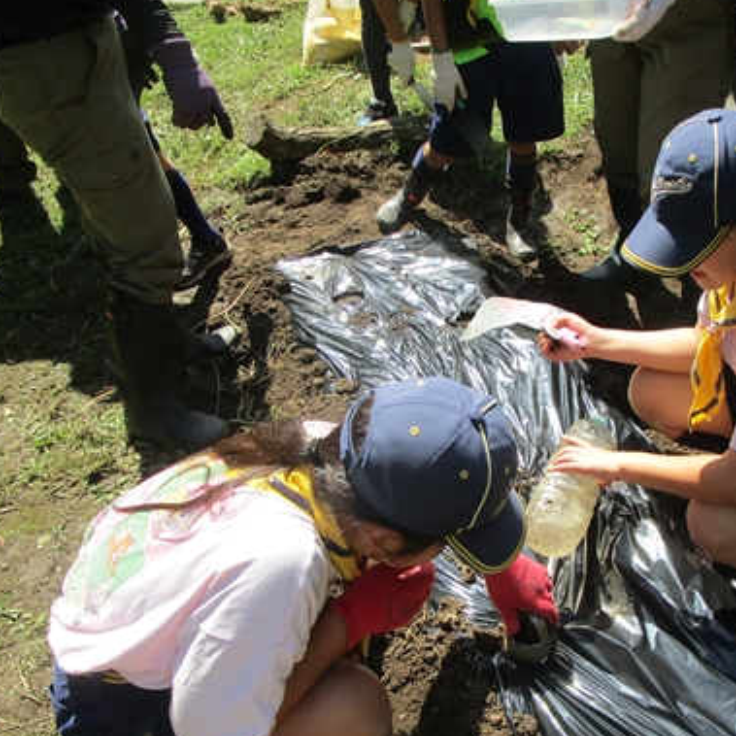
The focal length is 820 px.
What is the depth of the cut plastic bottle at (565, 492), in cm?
225.6
